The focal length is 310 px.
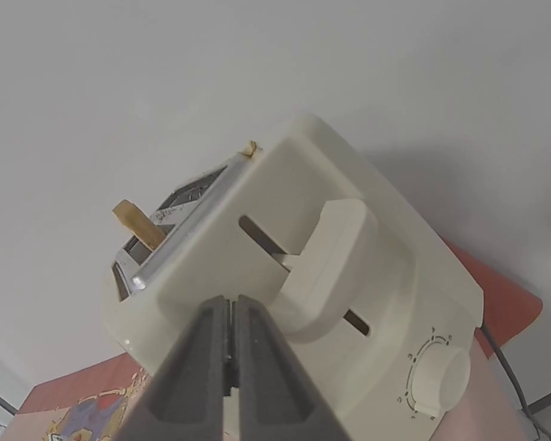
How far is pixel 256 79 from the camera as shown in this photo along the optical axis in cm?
23.4

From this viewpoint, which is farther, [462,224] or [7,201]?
[7,201]

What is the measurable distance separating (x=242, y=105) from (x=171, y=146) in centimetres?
8.2

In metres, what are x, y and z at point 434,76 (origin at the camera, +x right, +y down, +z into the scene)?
(0.132, -0.108, 0.220)

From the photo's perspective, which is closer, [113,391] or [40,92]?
[40,92]

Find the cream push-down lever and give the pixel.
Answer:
(331,256)

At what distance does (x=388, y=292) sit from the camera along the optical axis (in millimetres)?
133

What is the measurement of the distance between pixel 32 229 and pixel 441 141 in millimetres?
528

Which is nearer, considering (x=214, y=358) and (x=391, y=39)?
(x=214, y=358)

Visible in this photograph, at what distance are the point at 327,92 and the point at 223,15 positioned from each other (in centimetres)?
10.5

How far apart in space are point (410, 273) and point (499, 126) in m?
0.198

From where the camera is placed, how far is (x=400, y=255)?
0.452 ft

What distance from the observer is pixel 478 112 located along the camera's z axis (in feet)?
0.766

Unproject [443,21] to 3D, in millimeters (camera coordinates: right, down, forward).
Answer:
(134, -143, 192)

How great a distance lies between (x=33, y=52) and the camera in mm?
231

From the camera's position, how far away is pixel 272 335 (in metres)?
0.082

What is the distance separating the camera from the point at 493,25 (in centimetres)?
18.8

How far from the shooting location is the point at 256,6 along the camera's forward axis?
198 millimetres
